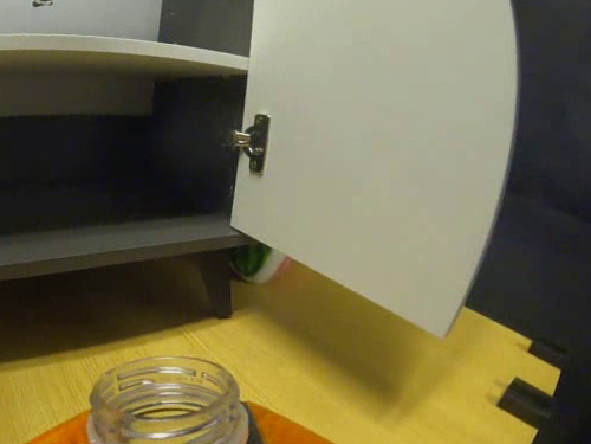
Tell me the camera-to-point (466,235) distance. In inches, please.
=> 8.5
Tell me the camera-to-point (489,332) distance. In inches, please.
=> 19.5
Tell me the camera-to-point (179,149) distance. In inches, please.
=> 18.0
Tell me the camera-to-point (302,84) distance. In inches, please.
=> 11.6
